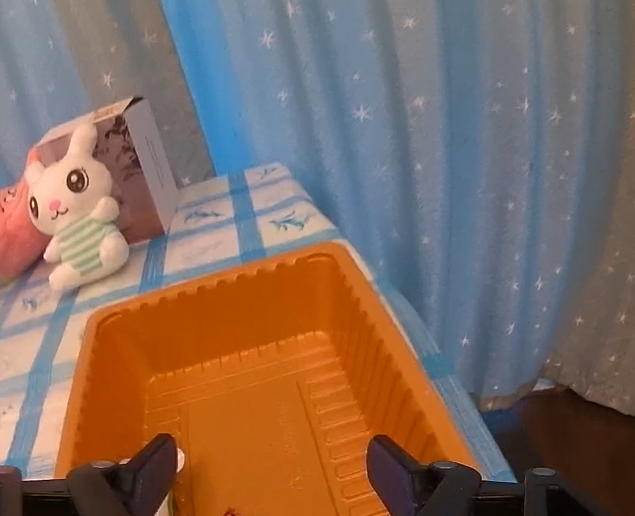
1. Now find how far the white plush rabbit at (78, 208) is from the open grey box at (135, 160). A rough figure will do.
approximately 102 mm
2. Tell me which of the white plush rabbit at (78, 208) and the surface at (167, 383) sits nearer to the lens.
the surface at (167, 383)
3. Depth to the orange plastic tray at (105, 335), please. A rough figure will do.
approximately 327 mm
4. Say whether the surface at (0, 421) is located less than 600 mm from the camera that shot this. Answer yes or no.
yes
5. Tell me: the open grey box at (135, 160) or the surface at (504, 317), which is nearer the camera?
the open grey box at (135, 160)
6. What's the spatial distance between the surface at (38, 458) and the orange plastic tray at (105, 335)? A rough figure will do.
approximately 121 mm
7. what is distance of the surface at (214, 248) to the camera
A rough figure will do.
approximately 530 mm
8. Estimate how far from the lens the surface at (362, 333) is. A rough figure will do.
approximately 292 mm
